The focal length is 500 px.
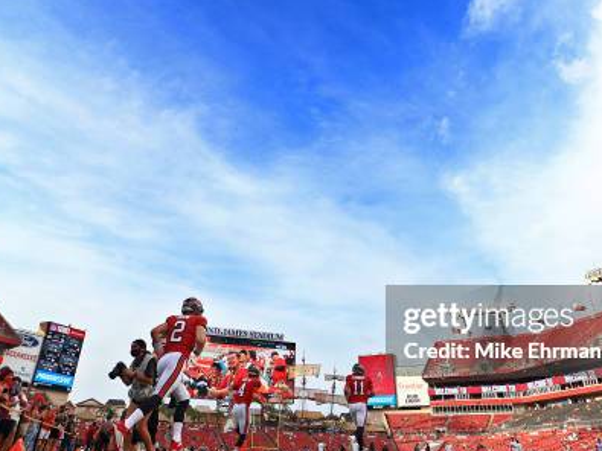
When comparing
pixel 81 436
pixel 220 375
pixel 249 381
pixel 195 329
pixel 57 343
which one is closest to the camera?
pixel 195 329

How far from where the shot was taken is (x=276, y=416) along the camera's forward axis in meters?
54.7

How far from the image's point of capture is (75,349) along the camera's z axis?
57.7 m

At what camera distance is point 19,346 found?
5518cm

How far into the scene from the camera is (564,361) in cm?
5451

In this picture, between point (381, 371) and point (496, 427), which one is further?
point (381, 371)

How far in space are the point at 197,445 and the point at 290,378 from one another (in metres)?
10.1

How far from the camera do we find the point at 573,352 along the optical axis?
2125 inches

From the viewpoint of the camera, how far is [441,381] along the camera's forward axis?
6504 cm

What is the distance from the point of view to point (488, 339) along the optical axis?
230ft

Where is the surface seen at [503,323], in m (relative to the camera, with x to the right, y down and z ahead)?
(29.02, 14.15, 71.29)

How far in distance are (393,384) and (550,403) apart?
17.7 meters

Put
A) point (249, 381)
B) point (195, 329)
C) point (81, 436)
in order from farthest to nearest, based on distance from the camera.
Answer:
point (81, 436)
point (249, 381)
point (195, 329)

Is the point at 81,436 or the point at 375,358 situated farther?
the point at 375,358

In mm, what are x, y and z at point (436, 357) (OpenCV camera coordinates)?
(19134, 18670, 70104)

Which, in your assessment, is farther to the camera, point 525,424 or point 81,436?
point 525,424

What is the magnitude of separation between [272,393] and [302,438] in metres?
8.30

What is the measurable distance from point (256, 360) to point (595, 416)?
29.7m

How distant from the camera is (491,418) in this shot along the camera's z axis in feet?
191

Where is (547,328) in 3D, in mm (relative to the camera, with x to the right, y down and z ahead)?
(31456, 13175, 63411)

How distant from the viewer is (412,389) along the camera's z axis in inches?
2557

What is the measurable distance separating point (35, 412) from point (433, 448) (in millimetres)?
44525

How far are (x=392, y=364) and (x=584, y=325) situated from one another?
2271 centimetres
